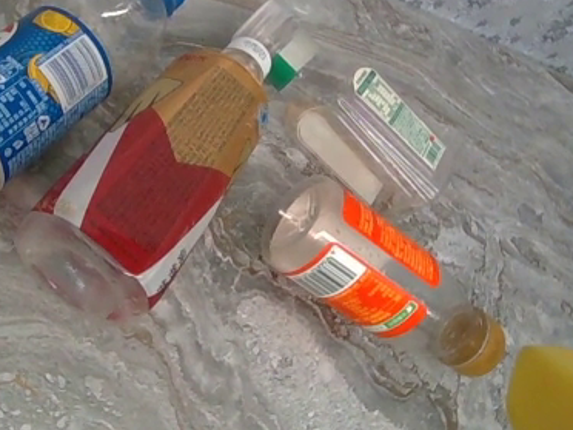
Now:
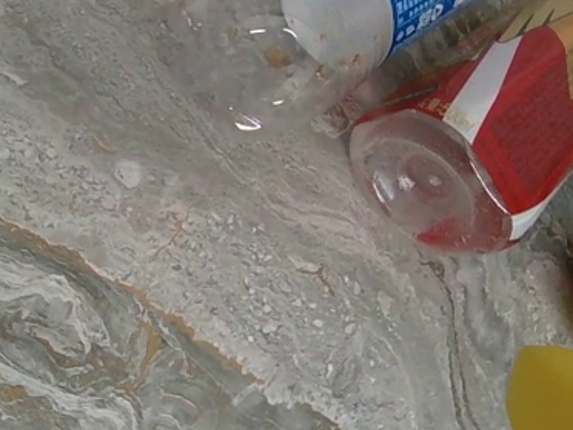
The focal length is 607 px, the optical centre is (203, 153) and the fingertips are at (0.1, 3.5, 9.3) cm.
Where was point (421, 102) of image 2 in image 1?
[42, 202]
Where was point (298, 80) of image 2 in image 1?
out of view
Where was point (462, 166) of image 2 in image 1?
[82, 247]
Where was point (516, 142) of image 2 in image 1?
[127, 213]
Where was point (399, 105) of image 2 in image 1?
[34, 207]
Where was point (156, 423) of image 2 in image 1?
out of view
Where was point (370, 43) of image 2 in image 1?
out of view
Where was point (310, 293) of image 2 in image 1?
[11, 402]
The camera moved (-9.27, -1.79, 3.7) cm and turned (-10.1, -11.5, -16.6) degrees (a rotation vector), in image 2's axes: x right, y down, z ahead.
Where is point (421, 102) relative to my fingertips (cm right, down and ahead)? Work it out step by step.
Match in image 1: (42, 202)
Lens distortion: small
Corrected for the turn = (42, 202) rotated by (10.1, 11.5, 16.6) degrees = (174, 66)
Parallax in x = 174 - 421 = -247 px
Pixels from centre = 174 - 203 = -29 px
Depth = (focal length * move right - pixels from centre * move ahead) / parallax = (607 * (-9.27) - (-29) * 3.7) / (-247) = (-5626.89 - (-107.3)) / (-247) = -5519.59 / (-247) = 22.3 cm
Right of the camera = (x - centre x) * depth / focal length = (421 - 203) * 22.3 / 607 = 8.0 cm
Down from the camera = (y - centre y) * depth / focal length = (102 - 153) * 22.3 / 607 = -1.9 cm
From the fingertips = (right, down, depth) - fingertips = (8.0, -1.9, 22.3) - (0.1, 3.5, 9.3) = (7.9, -5.4, 13.0) cm
Between the fingers? no
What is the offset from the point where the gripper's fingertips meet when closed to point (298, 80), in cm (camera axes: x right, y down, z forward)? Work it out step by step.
Match in image 1: out of view, so can't triangulate
Estimated depth ~ 19.3 cm
Right of the camera = (x - centre x) * depth / focal length = (298 - 203) * 19.3 / 607 = 3.0 cm
Down from the camera = (y - centre y) * depth / focal length = (80 - 153) * 19.3 / 607 = -2.3 cm
From the fingertips = (right, down, depth) - fingertips = (3.0, -2.3, 19.3) - (0.1, 3.5, 9.3) = (2.9, -5.8, 10.0) cm
Between the fingers? no
